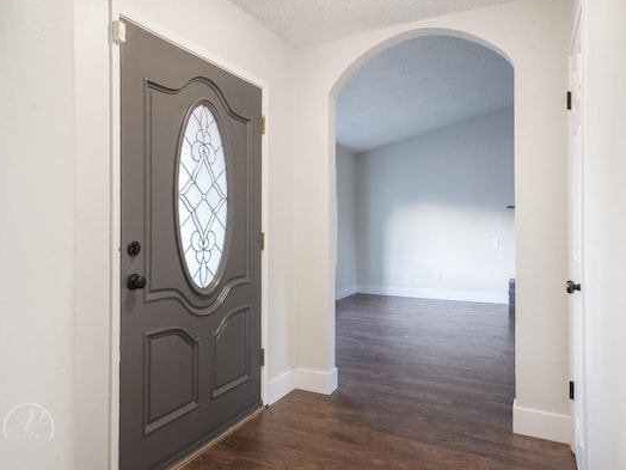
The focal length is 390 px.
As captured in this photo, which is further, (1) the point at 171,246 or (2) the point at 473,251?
(2) the point at 473,251

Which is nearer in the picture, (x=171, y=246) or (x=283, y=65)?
(x=171, y=246)

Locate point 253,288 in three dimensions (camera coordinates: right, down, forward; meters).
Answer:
(-0.39, 0.35, 2.57)

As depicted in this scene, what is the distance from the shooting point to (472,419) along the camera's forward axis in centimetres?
247

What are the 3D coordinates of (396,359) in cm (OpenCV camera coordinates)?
(77, 115, 363)

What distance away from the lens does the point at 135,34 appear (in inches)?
69.3

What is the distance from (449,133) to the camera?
6.76 metres

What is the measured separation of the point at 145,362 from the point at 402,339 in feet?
10.2

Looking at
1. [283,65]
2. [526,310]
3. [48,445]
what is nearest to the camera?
[48,445]

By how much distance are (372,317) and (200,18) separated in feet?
13.8

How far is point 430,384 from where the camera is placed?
3030mm

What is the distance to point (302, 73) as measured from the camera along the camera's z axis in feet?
9.83

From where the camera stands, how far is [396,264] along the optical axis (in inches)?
282

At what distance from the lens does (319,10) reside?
2456 mm

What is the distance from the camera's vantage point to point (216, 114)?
2233mm

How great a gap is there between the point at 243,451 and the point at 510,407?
69.9 inches

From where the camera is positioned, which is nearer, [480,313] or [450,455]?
[450,455]

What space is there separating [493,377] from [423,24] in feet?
8.86

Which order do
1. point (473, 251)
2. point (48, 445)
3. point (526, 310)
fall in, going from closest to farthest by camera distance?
1. point (48, 445)
2. point (526, 310)
3. point (473, 251)

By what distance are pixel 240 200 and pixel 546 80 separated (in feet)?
6.28

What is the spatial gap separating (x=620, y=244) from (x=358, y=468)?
158 centimetres

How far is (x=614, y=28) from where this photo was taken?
1086 millimetres

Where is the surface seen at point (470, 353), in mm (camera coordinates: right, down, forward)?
(1525, 1147, 3803)
